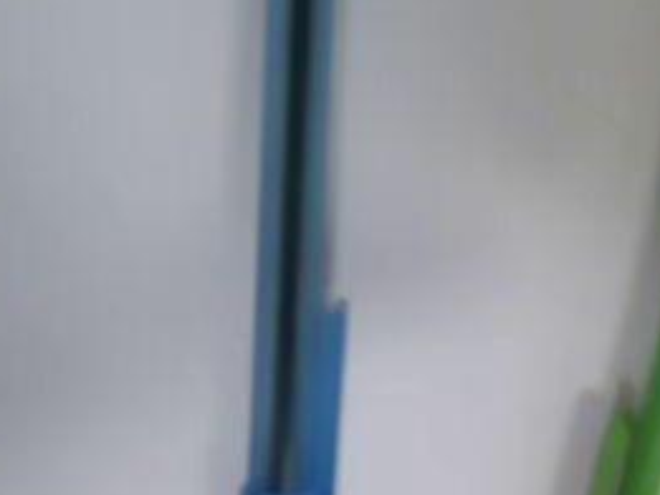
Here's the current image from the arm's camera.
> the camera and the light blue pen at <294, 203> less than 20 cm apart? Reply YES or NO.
YES
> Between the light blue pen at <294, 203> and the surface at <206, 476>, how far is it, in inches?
approximately 1.5 in
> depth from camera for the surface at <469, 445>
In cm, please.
approximately 11.1 cm
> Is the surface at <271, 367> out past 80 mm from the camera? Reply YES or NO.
YES
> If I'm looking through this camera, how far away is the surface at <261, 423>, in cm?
approximately 11.3 cm
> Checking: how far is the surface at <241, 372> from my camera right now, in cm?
approximately 11.9 cm
